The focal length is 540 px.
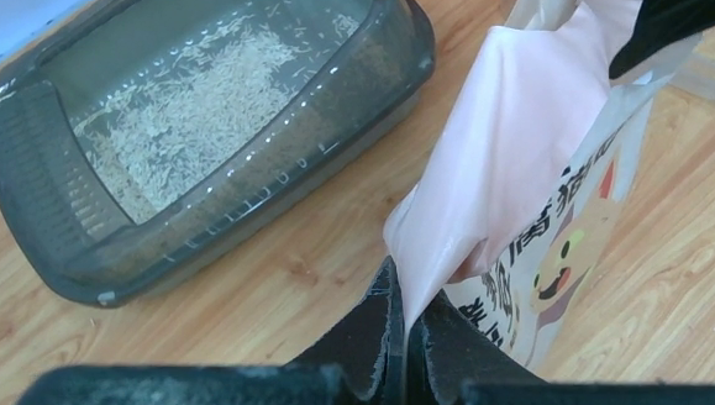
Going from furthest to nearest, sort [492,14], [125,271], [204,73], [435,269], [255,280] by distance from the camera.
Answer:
1. [204,73]
2. [492,14]
3. [255,280]
4. [125,271]
5. [435,269]

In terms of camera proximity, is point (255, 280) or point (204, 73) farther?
point (204, 73)

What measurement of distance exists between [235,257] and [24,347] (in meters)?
0.185

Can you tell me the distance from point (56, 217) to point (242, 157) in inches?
5.97

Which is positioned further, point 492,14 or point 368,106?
point 492,14

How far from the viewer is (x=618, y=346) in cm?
35.9

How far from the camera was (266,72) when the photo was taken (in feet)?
1.708

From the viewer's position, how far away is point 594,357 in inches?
14.19

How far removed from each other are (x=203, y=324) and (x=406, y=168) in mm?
207

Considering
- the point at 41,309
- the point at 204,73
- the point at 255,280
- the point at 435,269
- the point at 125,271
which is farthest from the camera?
the point at 204,73

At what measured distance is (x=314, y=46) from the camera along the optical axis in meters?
0.523

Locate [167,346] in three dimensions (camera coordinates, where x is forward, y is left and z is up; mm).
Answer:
(433, 147, -113)

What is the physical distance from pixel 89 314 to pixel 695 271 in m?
0.478

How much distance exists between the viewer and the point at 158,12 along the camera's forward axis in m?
0.532

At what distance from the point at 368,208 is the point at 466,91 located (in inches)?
13.23

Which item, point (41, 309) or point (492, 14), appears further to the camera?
point (492, 14)

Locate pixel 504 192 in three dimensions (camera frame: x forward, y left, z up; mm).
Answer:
(109, -31, 2)

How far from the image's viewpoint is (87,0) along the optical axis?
2.101 ft

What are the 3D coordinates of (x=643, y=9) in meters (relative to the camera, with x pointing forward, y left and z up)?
(0.185, -0.105, 0.071)

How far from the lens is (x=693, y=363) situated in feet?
1.129

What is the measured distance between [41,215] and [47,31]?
0.293m

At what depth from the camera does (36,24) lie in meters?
0.637

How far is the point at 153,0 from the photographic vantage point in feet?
1.722
